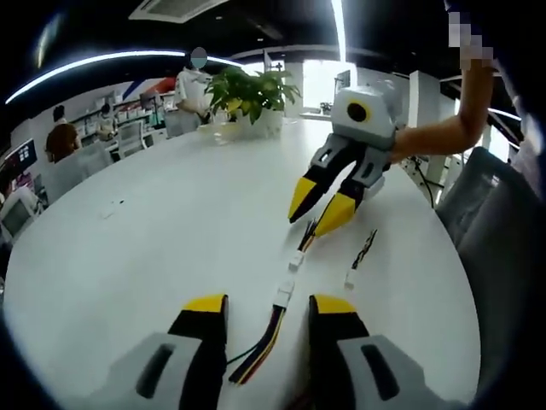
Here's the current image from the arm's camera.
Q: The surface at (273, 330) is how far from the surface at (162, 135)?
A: They're about 323.6 centimetres apart.
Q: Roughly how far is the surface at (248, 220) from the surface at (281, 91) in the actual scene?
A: I get 60.5 centimetres.
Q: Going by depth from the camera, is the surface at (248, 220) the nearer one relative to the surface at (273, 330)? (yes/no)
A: No.
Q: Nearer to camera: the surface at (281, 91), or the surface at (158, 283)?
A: The surface at (158, 283), it seems.
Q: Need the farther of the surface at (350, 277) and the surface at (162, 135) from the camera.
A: It's the surface at (162, 135).
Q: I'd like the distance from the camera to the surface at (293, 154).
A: Somewhere near 47.7 centimetres.
